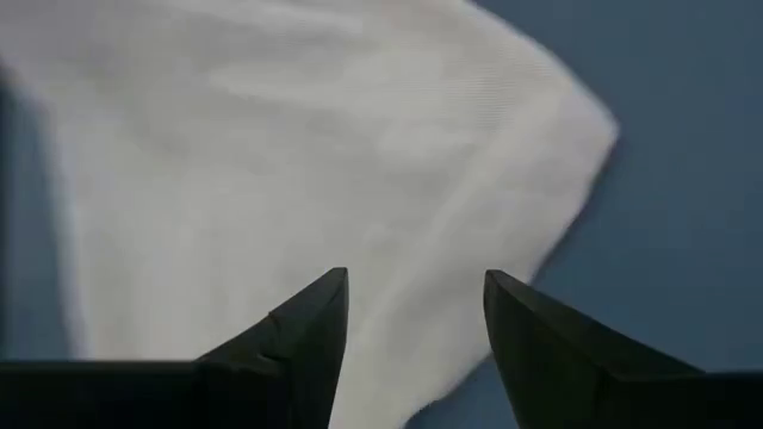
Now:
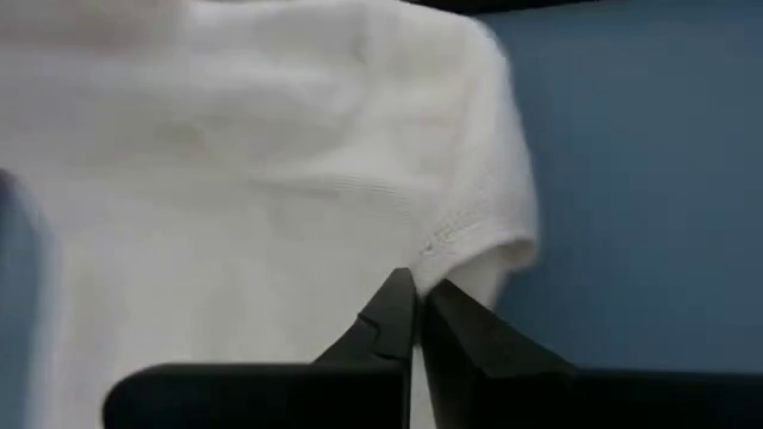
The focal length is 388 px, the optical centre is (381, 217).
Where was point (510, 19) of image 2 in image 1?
out of view
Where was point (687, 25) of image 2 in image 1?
out of view
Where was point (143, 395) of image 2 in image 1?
on the gripper
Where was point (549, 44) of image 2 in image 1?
out of view
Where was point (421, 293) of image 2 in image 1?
on the gripper
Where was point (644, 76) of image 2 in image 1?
out of view
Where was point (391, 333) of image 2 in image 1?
on the gripper
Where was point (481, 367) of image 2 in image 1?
on the gripper
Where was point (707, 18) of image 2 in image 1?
out of view
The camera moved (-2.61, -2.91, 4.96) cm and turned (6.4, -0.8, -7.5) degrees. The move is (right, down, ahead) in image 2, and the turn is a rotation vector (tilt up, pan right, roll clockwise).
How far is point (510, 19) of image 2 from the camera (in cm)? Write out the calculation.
Same point in image 1: out of view, so can't triangulate
Estimated depth: about 22.2 cm
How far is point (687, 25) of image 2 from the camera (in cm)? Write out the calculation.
Same point in image 1: out of view, so can't triangulate
Estimated depth: about 18.5 cm
